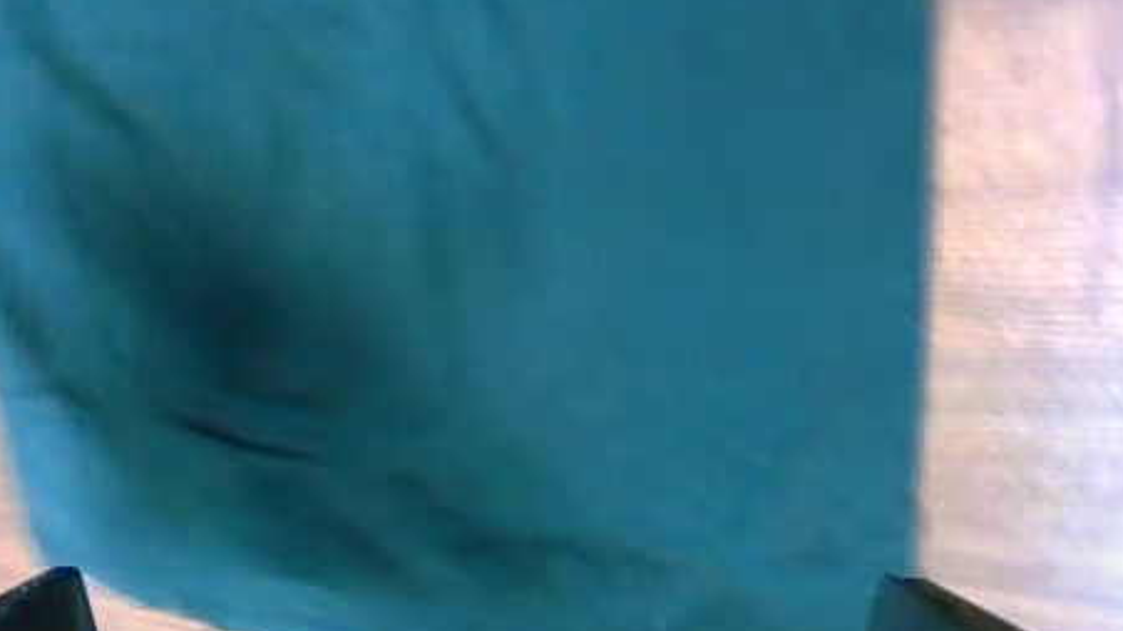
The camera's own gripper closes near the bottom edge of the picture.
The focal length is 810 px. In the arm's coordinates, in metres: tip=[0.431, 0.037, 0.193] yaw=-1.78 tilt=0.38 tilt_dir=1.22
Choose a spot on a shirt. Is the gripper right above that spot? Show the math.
Shirt: pixel (433, 244)
Where the gripper would land: (731, 209)
Gap right in the picture: about -0.117 m
Gap up in the picture: about -0.027 m
Picture right, in the arm's axes = (cos(yaw), sin(yaw)) = (cos(-1.78), sin(-1.78)) = (-0.208, -0.978)
Picture up, in the arm's axes = (-sin(yaw), cos(yaw)) = (0.978, -0.208)
Move = gap right * picture right + gap up * picture up = -0.117 * (-0.208, -0.978) + (-0.027) * (0.978, -0.208) = (-0.002, 0.120) m
Goal = tip + move = (0.431, 0.037) + (-0.002, 0.120) = (0.429, 0.157) m
Length of the move = sqrt((-0.002)^2 + 0.120^2) = 0.120 m
Lined up (within 0.02 m)? 0.120 >= 0.02, so no
